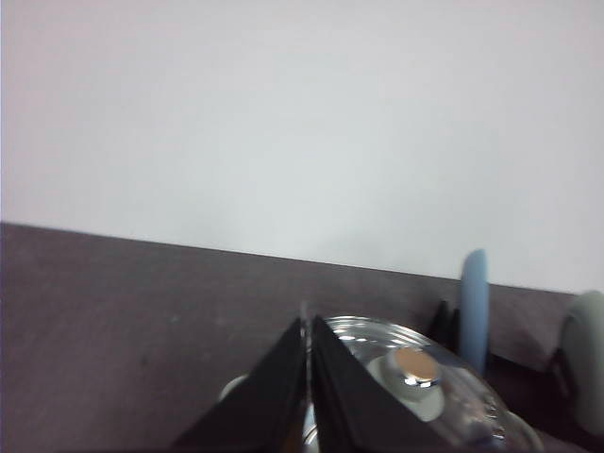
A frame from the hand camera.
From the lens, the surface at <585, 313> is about 59.1 centimetres away.
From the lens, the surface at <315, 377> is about 10.4 centimetres away.
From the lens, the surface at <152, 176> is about 73.5 centimetres away.
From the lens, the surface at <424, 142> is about 79.4 centimetres away.
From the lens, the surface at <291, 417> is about 8.6 centimetres away.
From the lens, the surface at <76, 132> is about 68.0 centimetres away.
